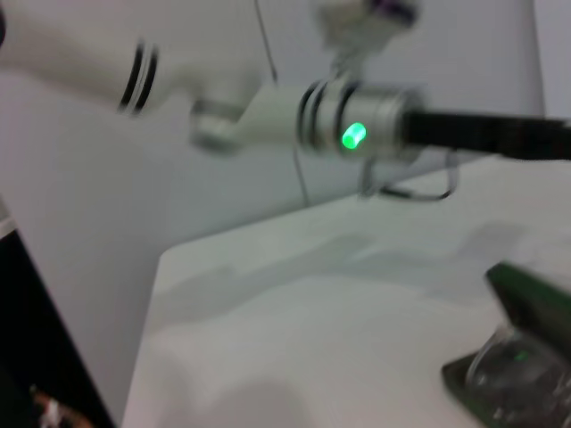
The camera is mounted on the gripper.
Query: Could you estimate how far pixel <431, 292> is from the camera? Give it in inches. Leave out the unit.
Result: 19.8
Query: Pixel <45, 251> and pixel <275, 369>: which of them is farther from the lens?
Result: pixel <45, 251>
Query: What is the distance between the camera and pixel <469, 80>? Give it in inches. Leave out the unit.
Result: 30.2
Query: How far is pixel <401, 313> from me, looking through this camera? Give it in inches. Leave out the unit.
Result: 19.0
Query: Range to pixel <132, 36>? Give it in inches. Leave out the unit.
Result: 25.8
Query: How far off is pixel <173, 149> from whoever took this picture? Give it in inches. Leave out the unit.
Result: 28.3
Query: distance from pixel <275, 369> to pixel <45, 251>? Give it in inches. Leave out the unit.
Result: 17.0
